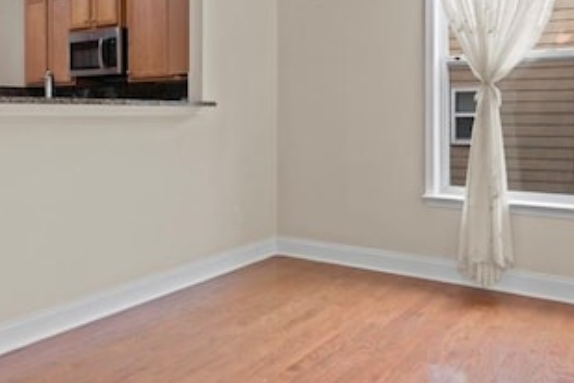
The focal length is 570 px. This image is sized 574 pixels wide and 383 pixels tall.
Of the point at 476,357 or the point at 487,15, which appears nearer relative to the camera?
the point at 476,357

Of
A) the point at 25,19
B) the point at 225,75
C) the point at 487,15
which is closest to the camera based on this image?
the point at 487,15

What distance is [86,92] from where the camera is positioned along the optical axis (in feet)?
17.9

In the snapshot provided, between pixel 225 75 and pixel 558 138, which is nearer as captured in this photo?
pixel 558 138

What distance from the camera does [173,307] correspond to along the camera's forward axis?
3.33m

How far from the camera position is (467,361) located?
2541mm

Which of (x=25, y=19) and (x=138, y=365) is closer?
(x=138, y=365)

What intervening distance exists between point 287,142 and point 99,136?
5.09 feet

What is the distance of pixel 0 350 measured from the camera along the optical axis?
2788 millimetres

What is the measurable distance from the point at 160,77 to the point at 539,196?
116 inches

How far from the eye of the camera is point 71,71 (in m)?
5.25

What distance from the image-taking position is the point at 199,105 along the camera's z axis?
11.8 feet

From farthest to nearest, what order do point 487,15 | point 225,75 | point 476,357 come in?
point 225,75, point 487,15, point 476,357

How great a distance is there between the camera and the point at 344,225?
161 inches

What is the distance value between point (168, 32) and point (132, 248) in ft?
6.24

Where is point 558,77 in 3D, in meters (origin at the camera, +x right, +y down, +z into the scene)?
(1.61, -0.68, 3.21)

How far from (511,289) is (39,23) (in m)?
5.22

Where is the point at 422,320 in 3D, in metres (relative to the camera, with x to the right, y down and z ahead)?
(0.72, 0.67, 3.03)

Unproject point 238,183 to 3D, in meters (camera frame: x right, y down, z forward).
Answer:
(-0.33, -0.07, 4.06)

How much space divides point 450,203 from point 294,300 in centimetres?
118

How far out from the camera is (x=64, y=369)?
2616mm

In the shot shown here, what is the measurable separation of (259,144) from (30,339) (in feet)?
6.46

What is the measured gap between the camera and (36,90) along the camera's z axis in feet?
20.3
